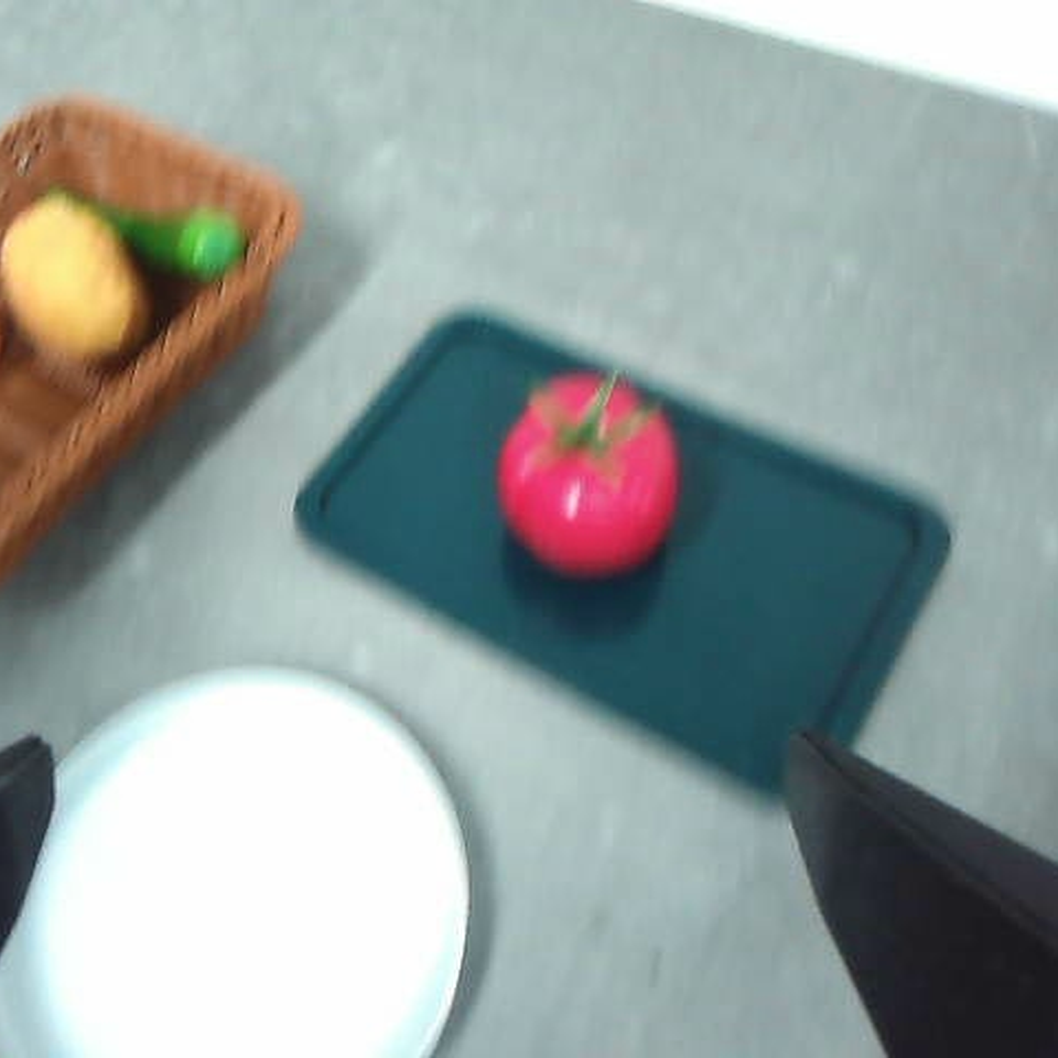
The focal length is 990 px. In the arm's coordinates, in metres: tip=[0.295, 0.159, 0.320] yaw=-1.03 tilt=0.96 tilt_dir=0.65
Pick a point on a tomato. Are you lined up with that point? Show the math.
Tomato: pixel (587, 474)
Spot straight below the gripper: (537, 1045)
Error right in the image ≈ 0.035 m
Error up in the image ≈ 0.195 m
Image right, in the arm's axes = (cos(yaw), sin(yaw)) = (cos(-1.03), sin(-1.03)) = (0.515, -0.857)
Image up, in the arm's axes = (-sin(yaw), cos(yaw)) = (0.857, 0.515)
Move = error right × image right + error up × image up = 0.035 × (0.515, -0.857) + 0.195 × (0.857, 0.515) = (0.185, 0.070) m
Goal = tip + move = (0.295, 0.159) + (0.185, 0.070) = (0.480, 0.229) m
Distance to move = √(0.185² + 0.070²) = 0.198 m
Lined up (within 0.02 m)? 0.198 ≥ 0.02, so no
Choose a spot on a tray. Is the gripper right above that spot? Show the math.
Tray: pixel (776, 598)
Spot straight below the gripper: (537, 1045)
Error right in the image ≈ 0.115 m
Error up in the image ≈ 0.171 m
Image right, in the arm's axes = (cos(yaw), sin(yaw)) = (cos(-1.03), sin(-1.03)) = (0.515, -0.857)
Image up, in the arm's axes = (-sin(yaw), cos(yaw)) = (0.857, 0.515)
Move = error right × image right + error up × image up = 0.115 × (0.515, -0.857) + 0.171 × (0.857, 0.515) = (0.206, -0.010) m
Goal = tip + move = (0.295, 0.159) + (0.206, -0.010) = (0.501, 0.149) m
Distance to move = √(0.206² + (-0.010)²) = 0.206 m
Lined up (within 0.02 m)? 0.206 ≥ 0.02, so no
